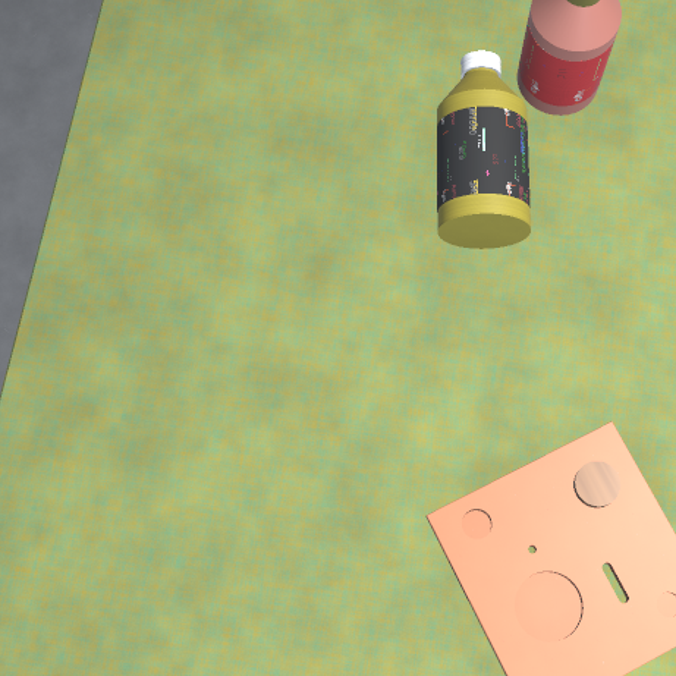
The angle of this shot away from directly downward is 17 degrees.
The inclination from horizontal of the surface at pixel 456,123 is 38 degrees.
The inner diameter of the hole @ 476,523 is 0.8 in.
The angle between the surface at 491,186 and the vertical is 84 degrees.
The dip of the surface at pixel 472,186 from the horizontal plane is 18 degrees.
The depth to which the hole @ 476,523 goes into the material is 0.3 in.
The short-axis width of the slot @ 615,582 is 0.3 in.
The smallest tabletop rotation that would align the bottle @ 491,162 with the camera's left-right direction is 89 degrees.
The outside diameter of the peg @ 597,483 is 1.2 in.
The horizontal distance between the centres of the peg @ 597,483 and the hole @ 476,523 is 3.4 in.
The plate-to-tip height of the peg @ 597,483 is 0.3 in.
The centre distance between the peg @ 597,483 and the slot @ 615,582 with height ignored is 2.6 in.
